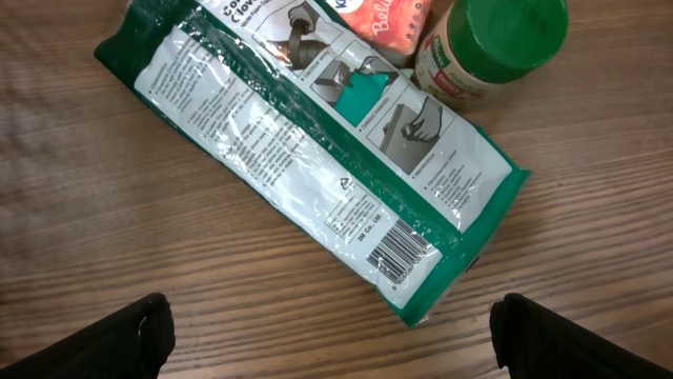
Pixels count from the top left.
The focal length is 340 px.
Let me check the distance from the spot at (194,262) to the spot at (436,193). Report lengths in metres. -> 0.178 metres
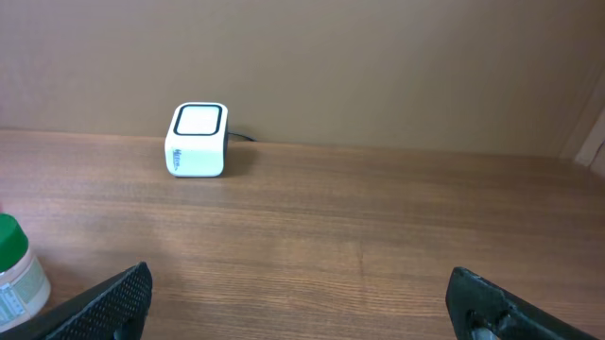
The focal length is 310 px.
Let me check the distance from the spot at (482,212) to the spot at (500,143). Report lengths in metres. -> 0.258 metres
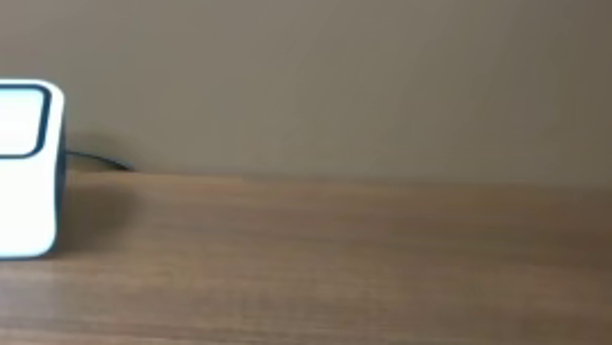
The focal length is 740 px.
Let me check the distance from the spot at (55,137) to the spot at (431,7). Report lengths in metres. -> 0.301 metres
